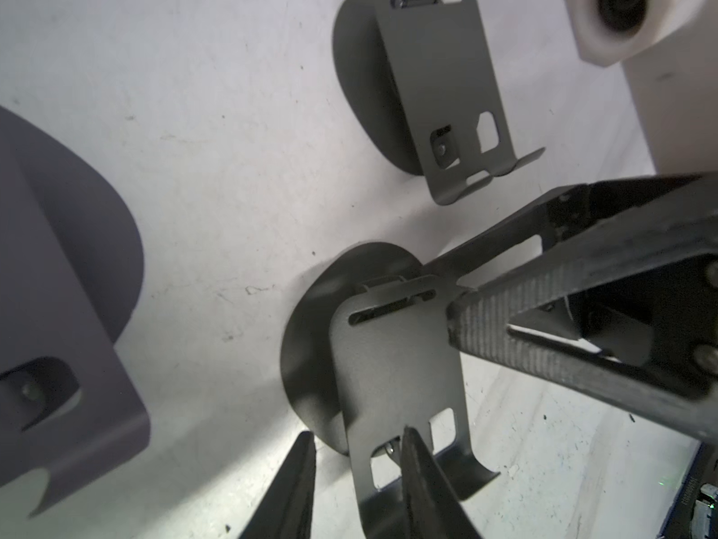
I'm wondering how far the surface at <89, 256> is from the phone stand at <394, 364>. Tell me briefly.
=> Somewhere around 10.2 centimetres.
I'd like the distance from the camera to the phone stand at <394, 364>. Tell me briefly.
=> About 11.4 centimetres.
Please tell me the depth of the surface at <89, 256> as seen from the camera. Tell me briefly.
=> It's 8.2 centimetres away.
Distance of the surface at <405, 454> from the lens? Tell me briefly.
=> The surface at <405, 454> sits about 8.7 centimetres away.
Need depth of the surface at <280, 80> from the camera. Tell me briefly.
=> The camera is 11.2 centimetres from the surface at <280, 80>.
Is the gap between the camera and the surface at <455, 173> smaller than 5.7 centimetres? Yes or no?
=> No
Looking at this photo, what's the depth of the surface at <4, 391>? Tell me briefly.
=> Looks like 6.3 centimetres.
